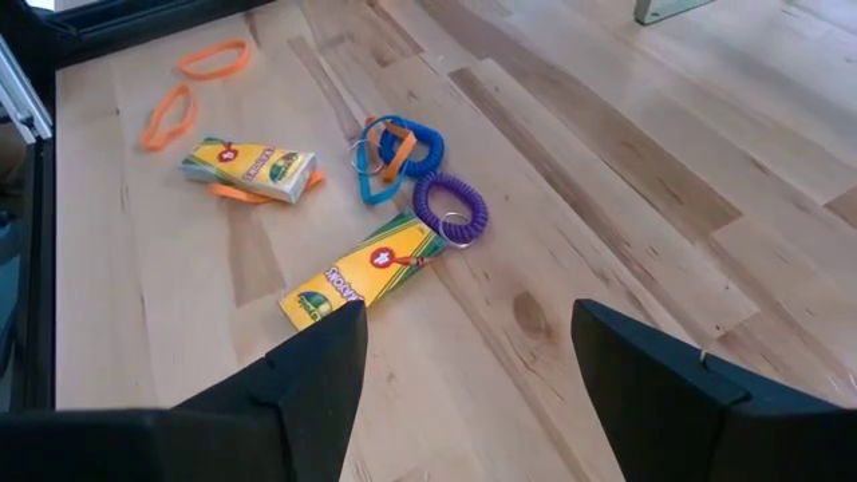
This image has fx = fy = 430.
From the camera, how far is the purple coil in millimetres?
271 mm
How far ahead of the fingertips is the yellow packet seen at x=388, y=259, measured along the gripper's pointing direction in millimetres?
139 mm
Test item: indicate whether the yellow packet seen at x=388, y=259 is located left or right of the gripper.
left
